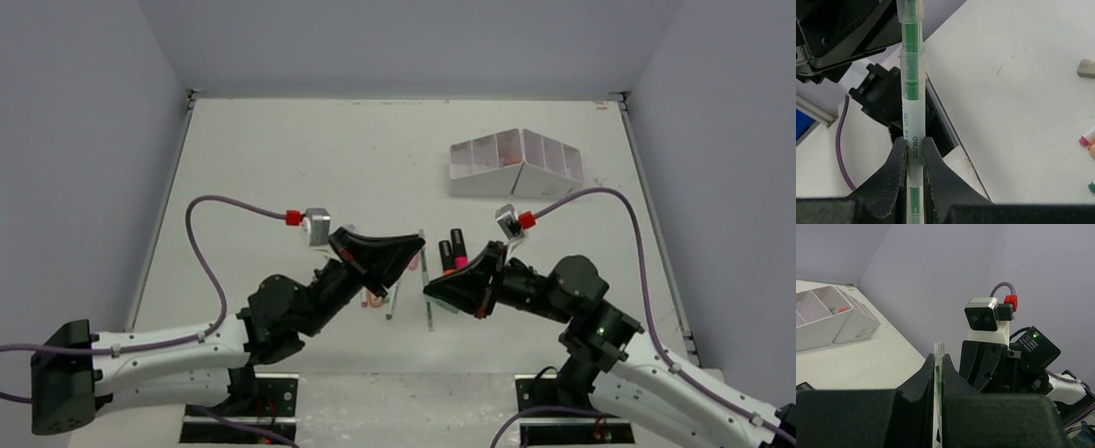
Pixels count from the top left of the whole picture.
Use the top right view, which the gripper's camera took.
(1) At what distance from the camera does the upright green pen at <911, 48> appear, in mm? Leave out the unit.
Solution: 117
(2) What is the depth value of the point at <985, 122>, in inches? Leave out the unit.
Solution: 19.5
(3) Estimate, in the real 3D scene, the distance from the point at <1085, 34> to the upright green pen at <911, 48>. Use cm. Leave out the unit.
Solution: 41.2
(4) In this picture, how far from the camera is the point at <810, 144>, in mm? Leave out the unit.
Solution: 841
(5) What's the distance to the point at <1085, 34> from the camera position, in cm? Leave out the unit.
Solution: 46.0
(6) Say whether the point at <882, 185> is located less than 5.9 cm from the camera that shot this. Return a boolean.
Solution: False
